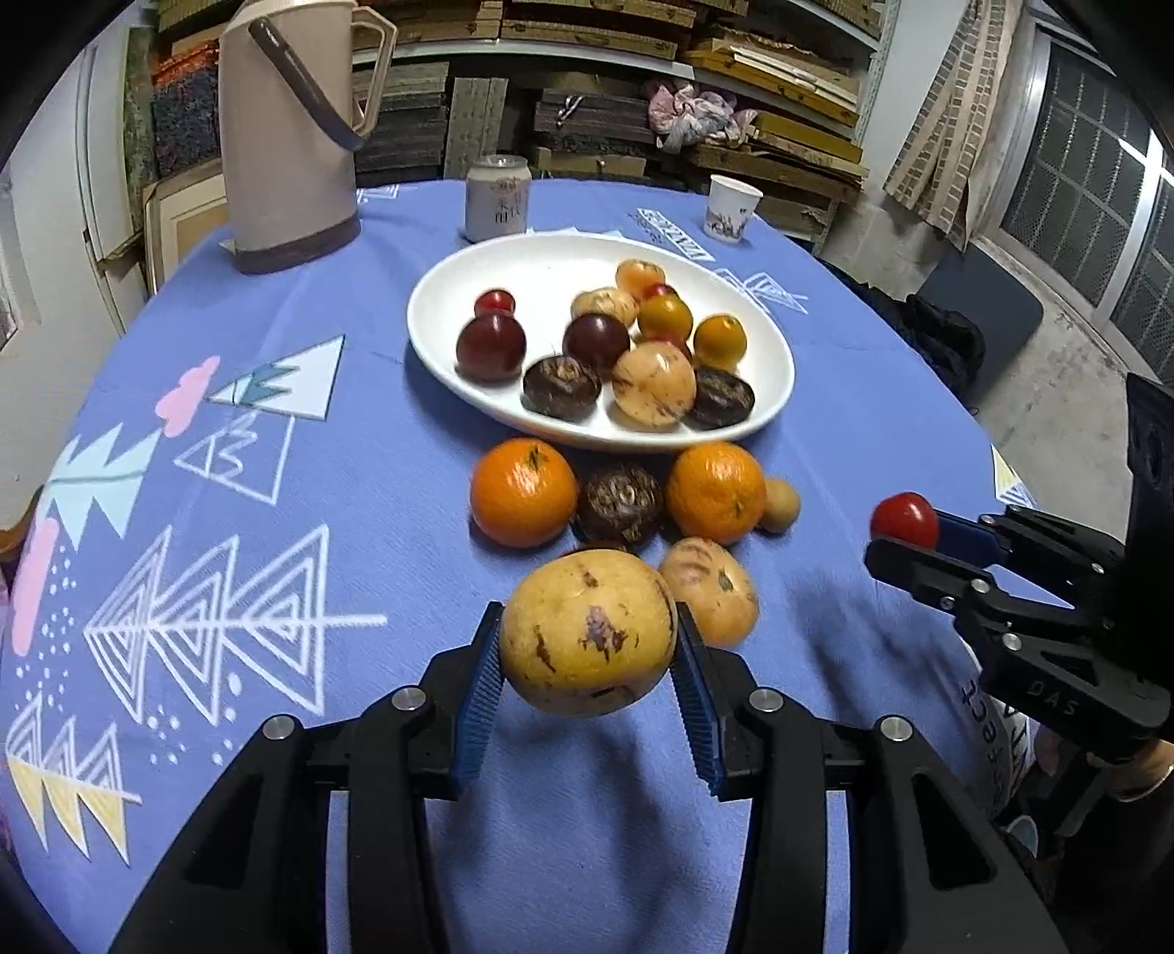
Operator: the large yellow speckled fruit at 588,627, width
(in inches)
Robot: 1.6 inches
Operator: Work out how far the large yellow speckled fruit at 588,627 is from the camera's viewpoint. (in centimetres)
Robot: 8.7 centimetres
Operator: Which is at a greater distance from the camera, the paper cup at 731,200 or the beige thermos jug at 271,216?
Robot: the paper cup
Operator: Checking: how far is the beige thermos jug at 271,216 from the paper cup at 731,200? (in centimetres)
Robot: 53.6 centimetres
